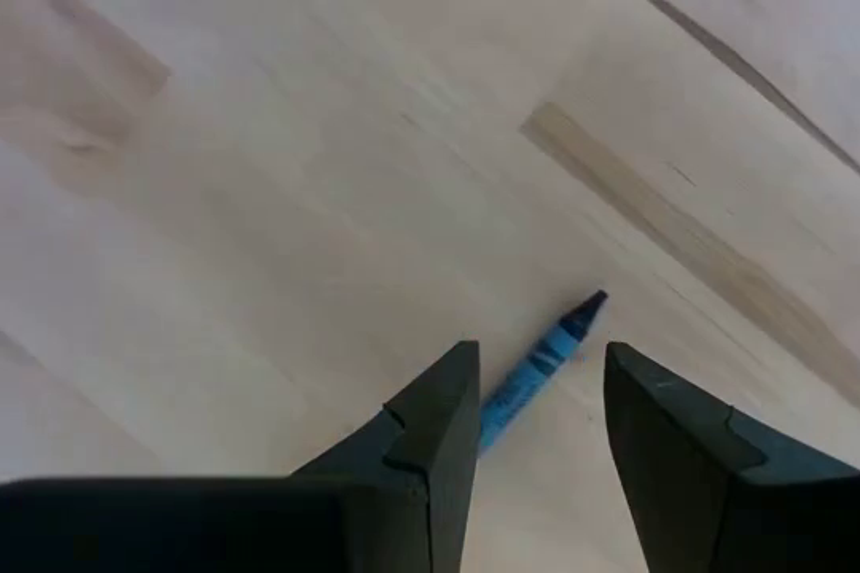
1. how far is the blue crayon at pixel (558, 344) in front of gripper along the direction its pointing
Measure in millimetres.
20 millimetres
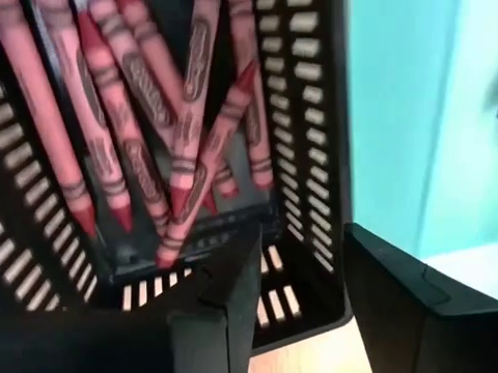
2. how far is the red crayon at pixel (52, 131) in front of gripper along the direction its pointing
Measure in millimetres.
20 millimetres
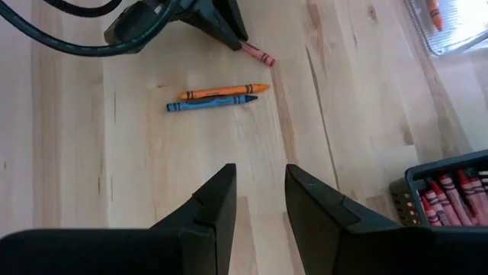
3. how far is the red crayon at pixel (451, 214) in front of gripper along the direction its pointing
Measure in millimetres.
88 millimetres
